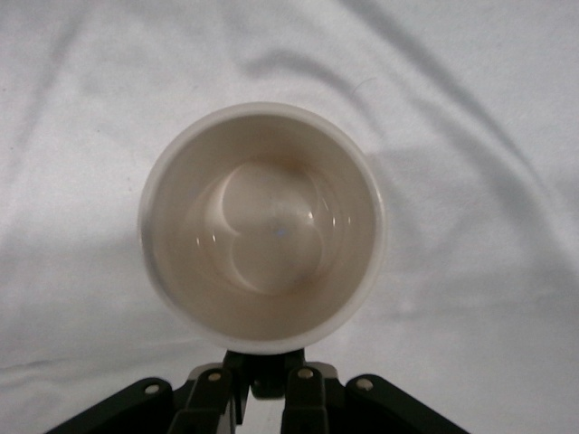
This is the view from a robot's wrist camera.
Moving the cloth @ (x=455, y=94) over to the cup requires a horizontal shift in the frame to the left.
Considering only the image's vertical axis, the way the cloth @ (x=455, y=94) lies from the cup is up.
